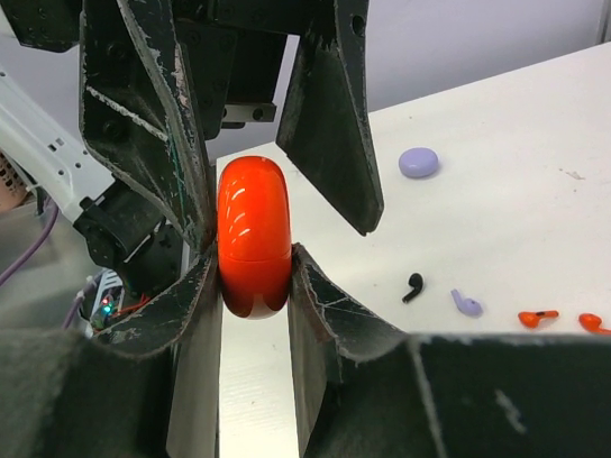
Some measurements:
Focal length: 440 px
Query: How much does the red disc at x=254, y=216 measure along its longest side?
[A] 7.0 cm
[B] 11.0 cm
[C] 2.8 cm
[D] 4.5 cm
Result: D
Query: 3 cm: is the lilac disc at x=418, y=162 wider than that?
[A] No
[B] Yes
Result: B
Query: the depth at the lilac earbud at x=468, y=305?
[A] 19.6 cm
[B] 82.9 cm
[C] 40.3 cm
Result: C
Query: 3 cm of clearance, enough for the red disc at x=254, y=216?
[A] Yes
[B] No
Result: A
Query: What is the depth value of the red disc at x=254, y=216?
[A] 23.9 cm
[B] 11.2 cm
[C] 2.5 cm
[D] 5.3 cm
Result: B
